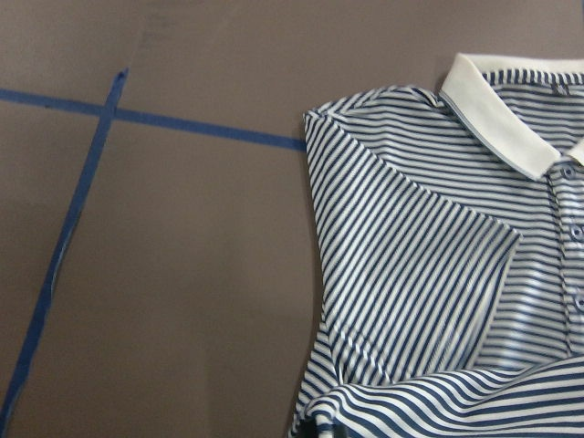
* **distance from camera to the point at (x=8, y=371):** 27.4 cm
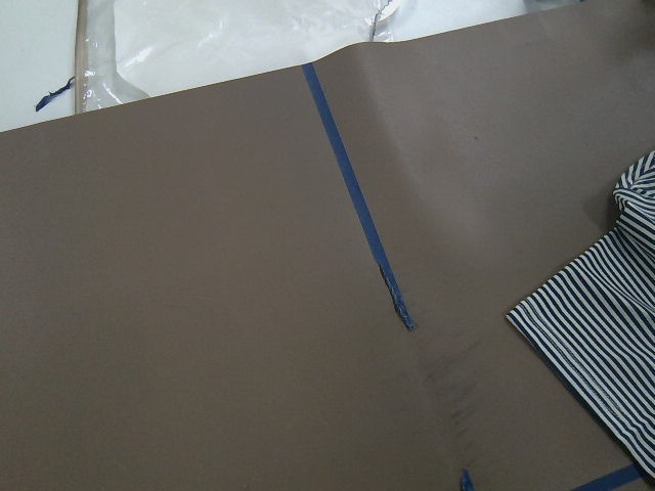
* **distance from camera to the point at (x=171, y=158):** 39.6 cm
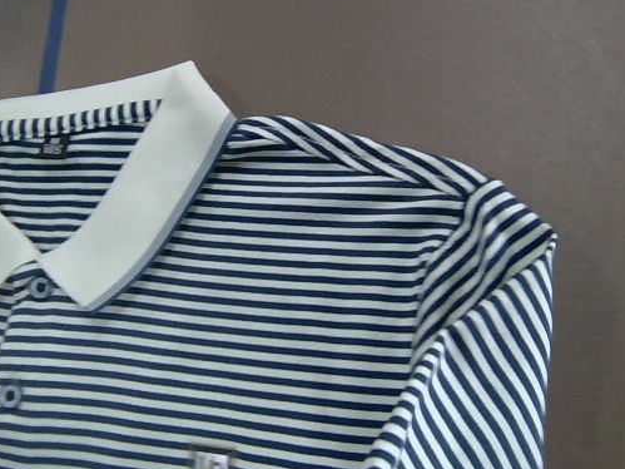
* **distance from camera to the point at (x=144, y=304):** 26.0 cm
